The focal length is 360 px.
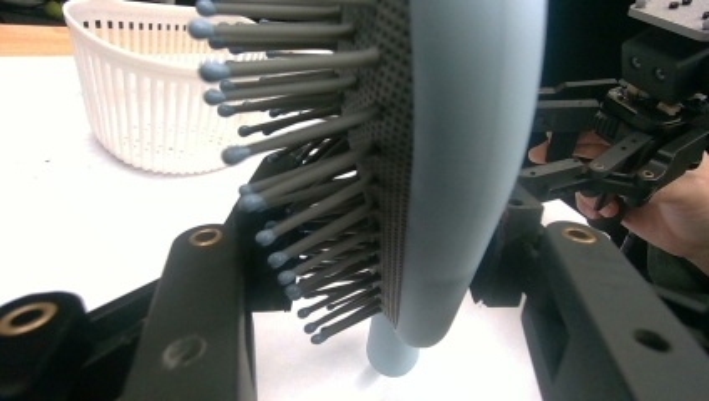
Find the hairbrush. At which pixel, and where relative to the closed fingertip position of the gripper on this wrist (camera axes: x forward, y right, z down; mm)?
[467, 167], offset (-53, 12, 0)

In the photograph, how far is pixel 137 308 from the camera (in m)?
0.07

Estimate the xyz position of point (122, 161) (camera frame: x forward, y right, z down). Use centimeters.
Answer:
(26.6, -17.1, -2.9)

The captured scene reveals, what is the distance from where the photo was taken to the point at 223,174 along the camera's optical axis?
11.87 inches

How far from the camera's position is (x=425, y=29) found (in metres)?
0.05

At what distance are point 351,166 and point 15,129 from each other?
304 mm

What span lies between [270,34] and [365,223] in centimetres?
4.3

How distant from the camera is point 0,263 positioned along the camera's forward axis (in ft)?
0.62

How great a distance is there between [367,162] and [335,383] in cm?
18.1

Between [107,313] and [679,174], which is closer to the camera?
[107,313]

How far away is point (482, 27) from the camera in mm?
44

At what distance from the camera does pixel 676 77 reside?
0.666ft

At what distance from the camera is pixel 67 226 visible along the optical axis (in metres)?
0.22

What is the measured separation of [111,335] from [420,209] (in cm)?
6.2

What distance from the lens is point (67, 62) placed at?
0.33 m

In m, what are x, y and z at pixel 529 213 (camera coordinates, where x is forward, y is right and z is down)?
(0.082, 0.039, 0.003)

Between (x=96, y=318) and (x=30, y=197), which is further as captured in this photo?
(x=30, y=197)

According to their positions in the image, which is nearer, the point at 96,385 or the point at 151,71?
the point at 96,385
